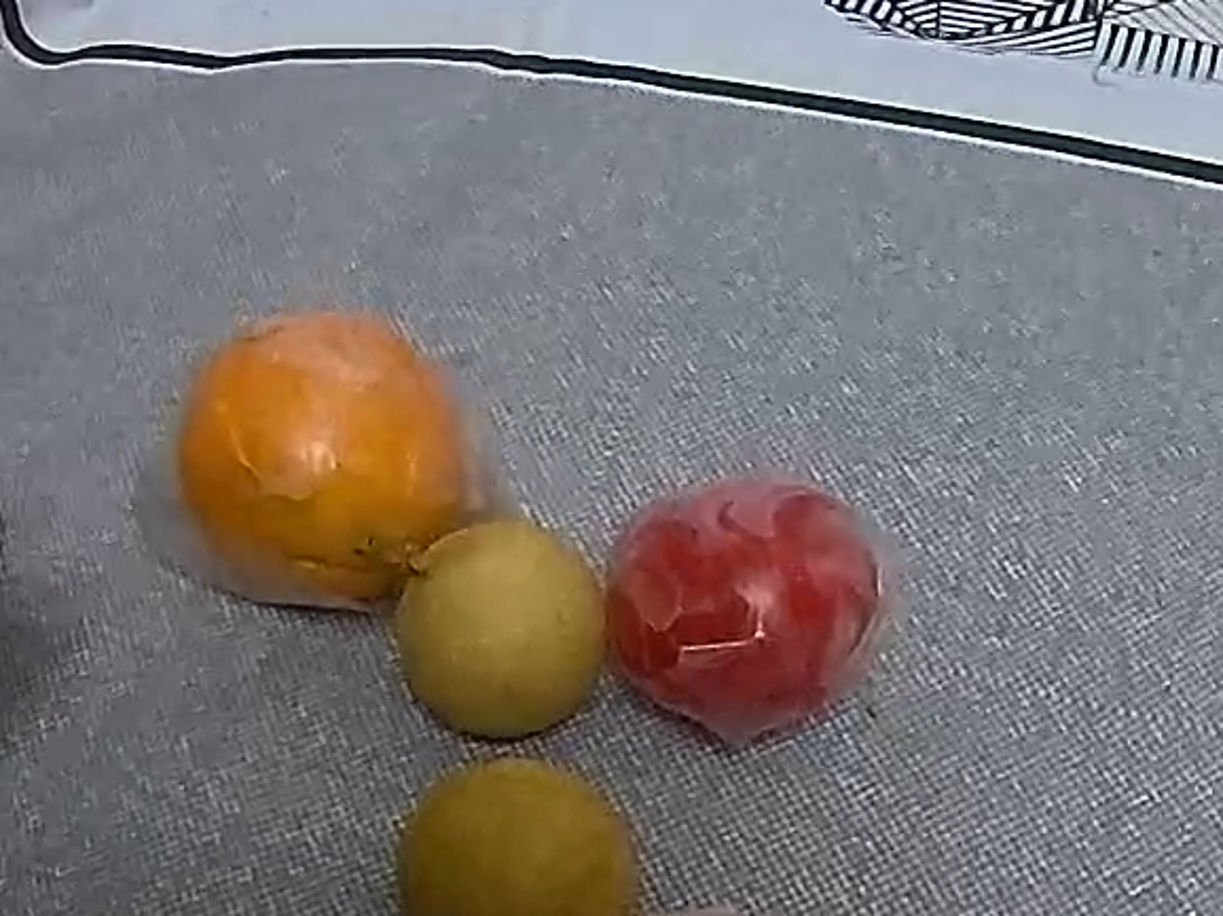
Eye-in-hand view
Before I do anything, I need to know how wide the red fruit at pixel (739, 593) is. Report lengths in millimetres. about 32mm
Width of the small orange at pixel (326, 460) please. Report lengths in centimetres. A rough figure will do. about 4cm
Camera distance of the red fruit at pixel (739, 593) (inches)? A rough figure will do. about 7in
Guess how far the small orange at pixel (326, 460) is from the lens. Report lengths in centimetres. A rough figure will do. about 19cm
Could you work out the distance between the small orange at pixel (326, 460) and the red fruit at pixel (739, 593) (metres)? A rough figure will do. about 0.05m
